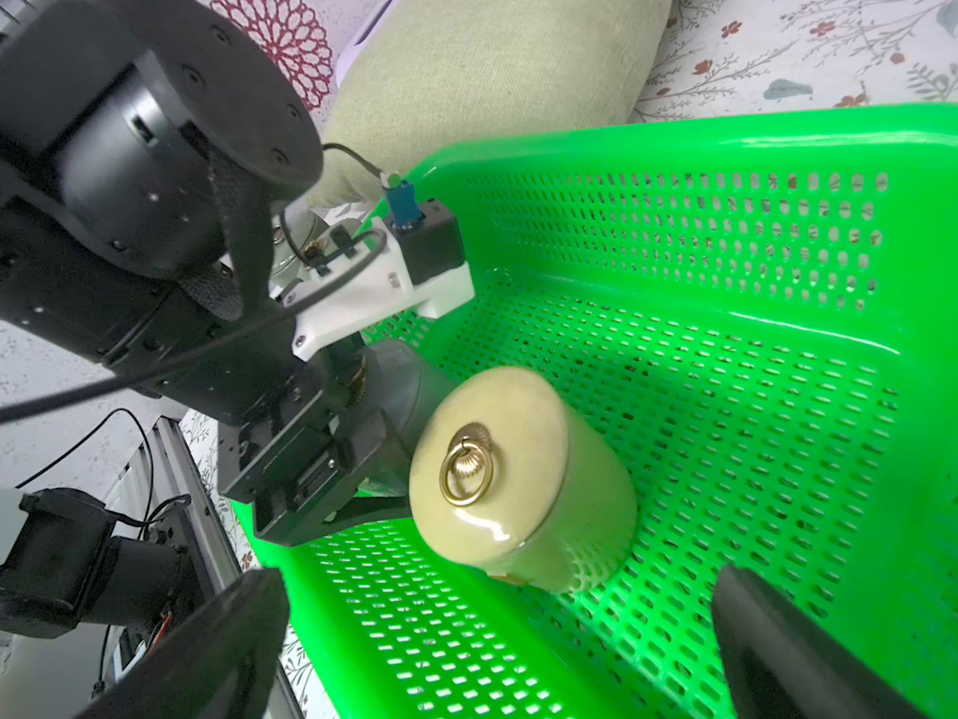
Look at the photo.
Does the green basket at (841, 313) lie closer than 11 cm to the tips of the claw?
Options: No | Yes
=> No
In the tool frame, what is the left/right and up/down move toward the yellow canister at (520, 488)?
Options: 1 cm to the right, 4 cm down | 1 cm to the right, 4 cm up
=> 1 cm to the right, 4 cm down
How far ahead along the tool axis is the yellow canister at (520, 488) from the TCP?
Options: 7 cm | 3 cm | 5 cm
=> 7 cm
